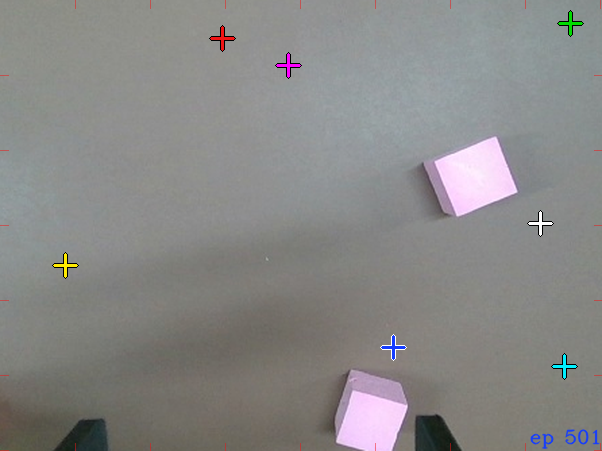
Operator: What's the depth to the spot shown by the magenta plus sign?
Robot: about 0.560 m
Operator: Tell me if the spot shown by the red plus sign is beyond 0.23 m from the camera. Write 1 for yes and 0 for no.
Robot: 1
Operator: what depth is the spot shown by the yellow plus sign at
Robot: about 0.598 m
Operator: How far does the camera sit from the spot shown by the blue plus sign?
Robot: about 0.588 m
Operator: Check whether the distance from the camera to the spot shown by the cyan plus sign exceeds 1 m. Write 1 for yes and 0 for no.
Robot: 0
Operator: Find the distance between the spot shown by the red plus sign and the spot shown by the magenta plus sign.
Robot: about 0.077 m
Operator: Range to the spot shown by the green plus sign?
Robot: about 0.539 m
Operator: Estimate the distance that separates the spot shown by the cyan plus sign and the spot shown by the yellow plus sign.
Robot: about 0.578 m
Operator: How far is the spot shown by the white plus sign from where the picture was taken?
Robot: about 0.563 m
